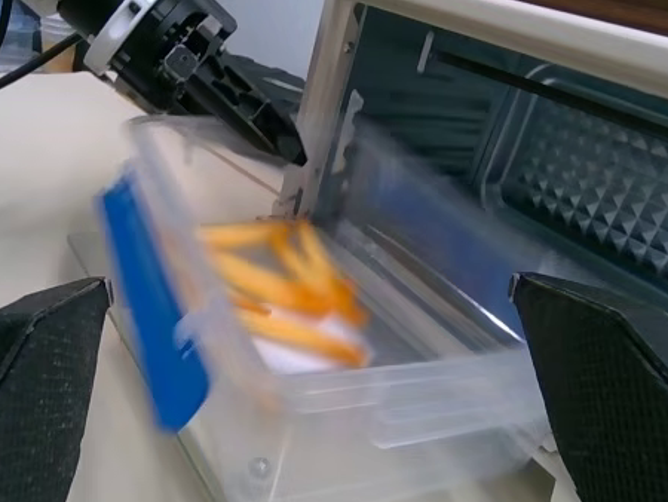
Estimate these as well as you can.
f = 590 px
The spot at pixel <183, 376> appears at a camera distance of 204 millimetres.
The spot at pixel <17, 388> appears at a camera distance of 64 millimetres.
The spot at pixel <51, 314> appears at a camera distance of 74 millimetres.
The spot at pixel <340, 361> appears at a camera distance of 278 millimetres.
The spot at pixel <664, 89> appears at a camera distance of 234 millimetres.
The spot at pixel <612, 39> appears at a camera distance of 239 millimetres.
